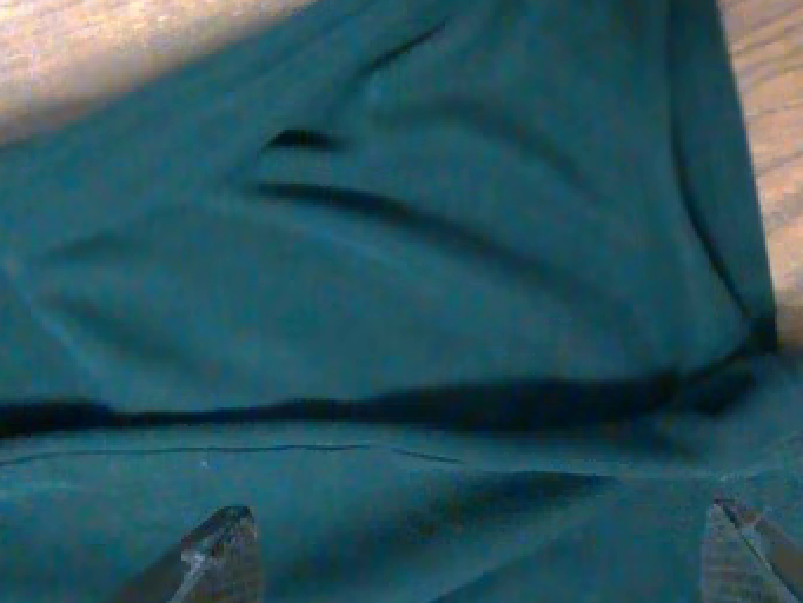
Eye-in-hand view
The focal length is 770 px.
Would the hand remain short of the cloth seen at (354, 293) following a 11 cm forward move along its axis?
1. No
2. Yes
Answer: 2
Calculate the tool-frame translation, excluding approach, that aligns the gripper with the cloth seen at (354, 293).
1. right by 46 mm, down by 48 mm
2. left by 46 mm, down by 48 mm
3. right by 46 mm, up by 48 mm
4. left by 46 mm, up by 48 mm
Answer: 2
